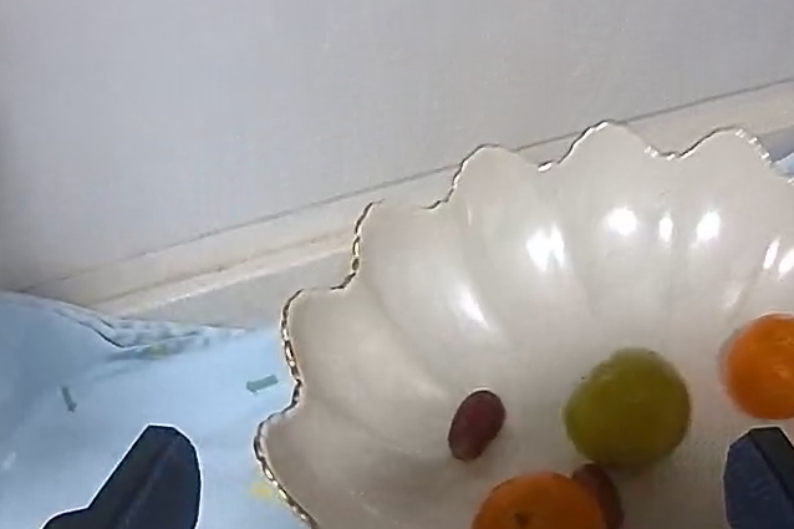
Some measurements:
Q: Suppose two copies of the round green fruit located at (x=625, y=410) slid sideways at the same speed in opposite directions. Which way, left or right, is the one that exits the photo last going?
A: left
B: right
A: A: left
Q: For someone being photographed and looking back at this camera, is the round green fruit located at (x=625, y=410) on their left or right?
A: right
B: left
A: B: left
